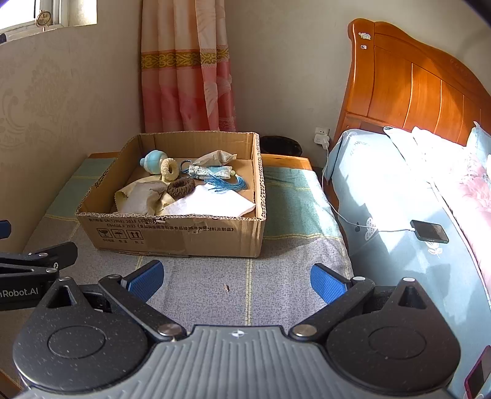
<question>Would someone who claims the wooden headboard at pixel column 403, row 82 lies left of the image centre be mistaken?
A: no
B: yes</question>
<answer>B</answer>
<question>If the camera were level and pointing due south, would the blue-white round toy be toward the east or west?
A: west
B: east</question>
<answer>B</answer>
